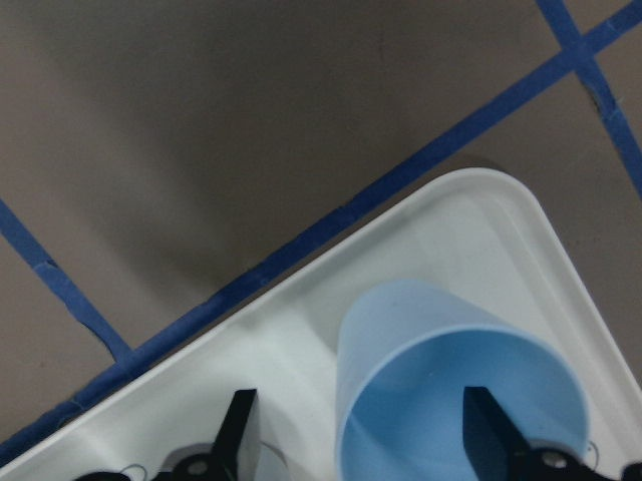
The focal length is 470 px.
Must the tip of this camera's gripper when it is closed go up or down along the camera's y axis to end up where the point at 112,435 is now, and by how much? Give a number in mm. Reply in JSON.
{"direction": "down", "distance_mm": 32}

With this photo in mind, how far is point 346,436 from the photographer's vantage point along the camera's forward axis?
0.157 meters

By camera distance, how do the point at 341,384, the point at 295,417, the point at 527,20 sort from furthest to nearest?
the point at 295,417 > the point at 527,20 > the point at 341,384

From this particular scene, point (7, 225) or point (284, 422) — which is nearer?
point (7, 225)

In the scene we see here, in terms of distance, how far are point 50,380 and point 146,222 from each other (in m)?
0.086

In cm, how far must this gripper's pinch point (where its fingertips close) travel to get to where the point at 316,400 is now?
6.3

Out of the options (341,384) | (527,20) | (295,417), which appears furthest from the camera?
(295,417)

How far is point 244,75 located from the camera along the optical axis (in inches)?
7.51

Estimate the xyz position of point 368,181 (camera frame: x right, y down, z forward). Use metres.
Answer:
(0.020, -0.027, 0.204)

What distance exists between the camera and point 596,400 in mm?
233

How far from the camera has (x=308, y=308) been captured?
210 millimetres

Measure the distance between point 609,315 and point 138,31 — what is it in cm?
24.8

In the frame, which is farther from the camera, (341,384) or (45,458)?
(45,458)

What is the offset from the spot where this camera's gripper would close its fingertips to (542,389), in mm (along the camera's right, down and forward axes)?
(56, -11, -15)

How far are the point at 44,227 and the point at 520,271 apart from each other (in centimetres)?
21.0

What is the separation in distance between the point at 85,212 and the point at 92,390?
0.268ft

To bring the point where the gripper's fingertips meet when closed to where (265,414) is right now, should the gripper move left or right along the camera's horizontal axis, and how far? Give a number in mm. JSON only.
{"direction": "left", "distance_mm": 40}

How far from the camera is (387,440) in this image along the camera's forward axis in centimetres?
18.4

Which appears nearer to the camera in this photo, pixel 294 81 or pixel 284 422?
pixel 294 81

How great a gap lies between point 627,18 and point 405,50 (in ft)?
0.323

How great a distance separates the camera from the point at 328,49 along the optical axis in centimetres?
19.2

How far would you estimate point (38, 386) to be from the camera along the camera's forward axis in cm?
20.9

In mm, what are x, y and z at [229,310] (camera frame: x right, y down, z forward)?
(-43, 31, 210)

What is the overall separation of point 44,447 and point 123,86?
6.39 inches

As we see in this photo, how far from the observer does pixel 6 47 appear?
0.595ft

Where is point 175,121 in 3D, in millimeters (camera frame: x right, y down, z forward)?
(-61, -50, 192)

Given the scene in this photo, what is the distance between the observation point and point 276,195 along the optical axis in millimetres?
202
